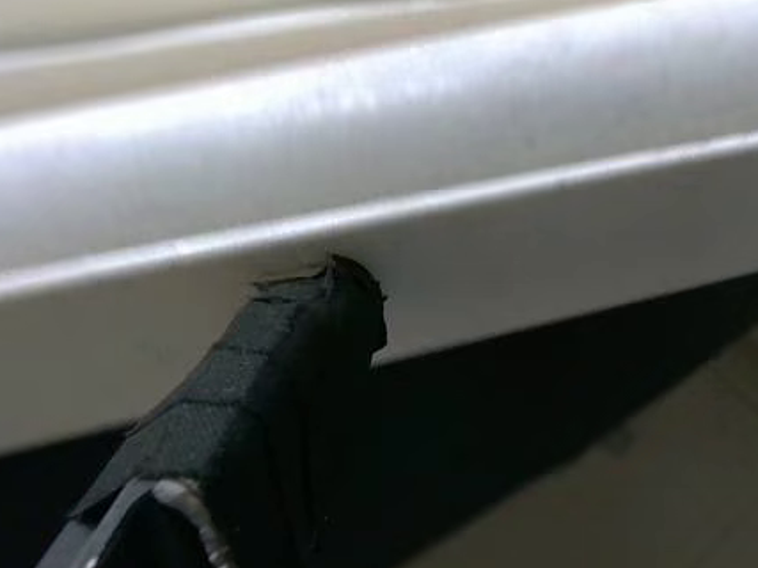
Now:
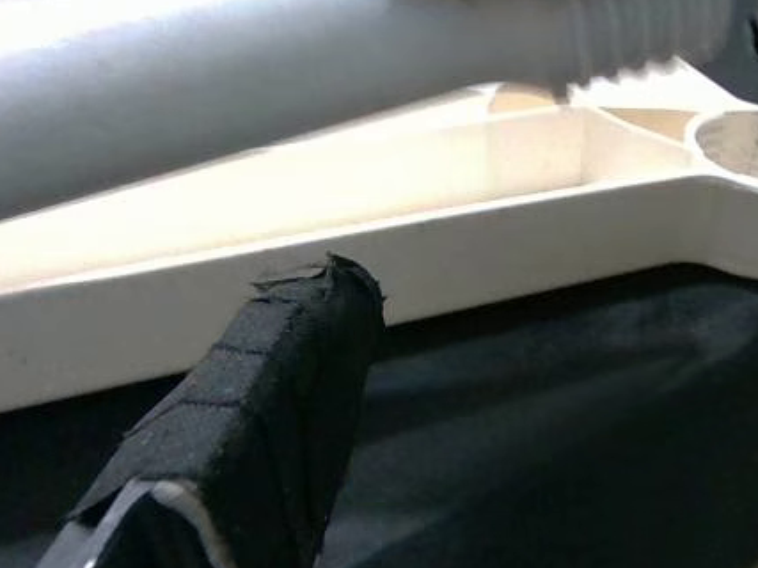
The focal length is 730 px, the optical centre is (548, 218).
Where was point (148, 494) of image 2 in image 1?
on the gripper
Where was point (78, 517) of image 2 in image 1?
on the gripper
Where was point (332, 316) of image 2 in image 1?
on the gripper
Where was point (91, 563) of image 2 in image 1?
on the gripper
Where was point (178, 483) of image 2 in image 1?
on the gripper
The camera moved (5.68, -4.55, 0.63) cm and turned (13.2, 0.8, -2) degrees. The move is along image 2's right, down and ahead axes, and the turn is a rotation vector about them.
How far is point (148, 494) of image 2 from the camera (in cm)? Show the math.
In image 1: it moves with the camera, so can't triangulate
Depth by eye ≈ 5.8 cm
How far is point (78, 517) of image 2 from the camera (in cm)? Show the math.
In image 1: it moves with the camera, so can't triangulate
Depth by eye ≈ 5.9 cm
